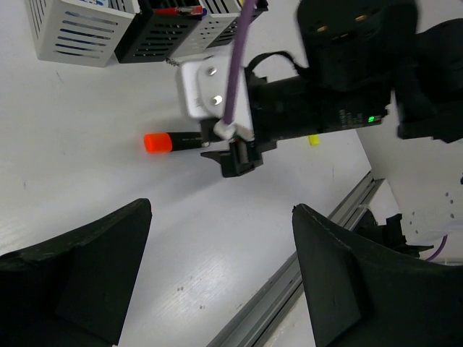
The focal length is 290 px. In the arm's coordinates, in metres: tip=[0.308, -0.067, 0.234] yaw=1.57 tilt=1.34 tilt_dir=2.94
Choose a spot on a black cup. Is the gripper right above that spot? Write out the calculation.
Black cup: at (163, 32)
Spot straight below the gripper: (98, 249)
Offset right in the picture ~ 0.012 m
Offset up in the picture ~ 0.262 m
Picture right, in the arm's axes = (cos(yaw), sin(yaw)) = (cos(1.57), sin(1.57)) = (0.001, 1.000)
Picture up, in the arm's axes = (-sin(yaw), cos(yaw)) = (-1.000, 0.001)
Move = offset right * picture right + offset up * picture up = 0.012 * (0.001, 1.000) + 0.262 * (-1.000, 0.001) = (-0.262, 0.012) m
New position = tip + move = (0.308, -0.067) + (-0.262, 0.012) = (0.046, -0.055) m
Length of the move = sqrt((-0.262)**2 + 0.012**2) = 0.262 m
Lined up (within 0.02 m)? 0.262 >= 0.02, so no
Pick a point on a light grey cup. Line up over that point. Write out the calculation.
Light grey cup: at (79, 32)
Spot straight below the gripper: (98, 249)
Offset right in the picture ~ -0.074 m
Offset up in the picture ~ 0.211 m
Picture right, in the arm's axes = (cos(yaw), sin(yaw)) = (cos(1.57), sin(1.57)) = (0.001, 1.000)
Picture up, in the arm's axes = (-sin(yaw), cos(yaw)) = (-1.000, 0.001)
Move = offset right * picture right + offset up * picture up = -0.074 * (0.001, 1.000) + 0.211 * (-1.000, 0.001) = (-0.211, -0.074) m
New position = tip + move = (0.308, -0.067) + (-0.211, -0.074) = (0.097, -0.141) m
Length of the move = sqrt((-0.211)**2 + (-0.074)**2) = 0.224 m
Lined up already (within 0.02 m)? 0.224 >= 0.02, so no
